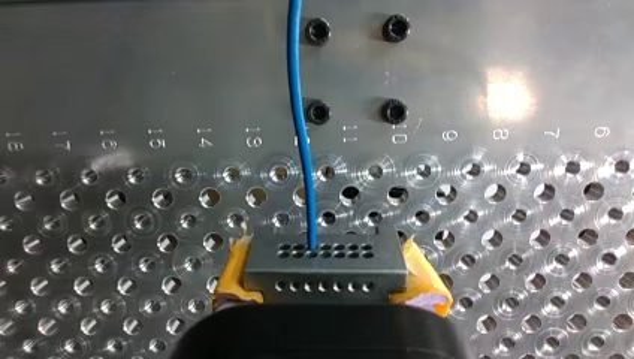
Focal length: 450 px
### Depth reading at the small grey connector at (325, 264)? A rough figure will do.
4 inches from the camera.

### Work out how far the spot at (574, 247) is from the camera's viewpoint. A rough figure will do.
Estimated at 8 inches.

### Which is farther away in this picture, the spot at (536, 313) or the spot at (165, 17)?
It would be the spot at (536, 313).

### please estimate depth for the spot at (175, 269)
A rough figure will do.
Depth: 8 inches.

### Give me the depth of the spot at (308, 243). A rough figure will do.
5 inches or so.

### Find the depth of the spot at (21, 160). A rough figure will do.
That's 7 inches.

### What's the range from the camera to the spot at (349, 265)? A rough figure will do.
I'd say 4 inches.

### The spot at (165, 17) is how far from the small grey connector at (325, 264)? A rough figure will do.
That's roughly 5 inches.

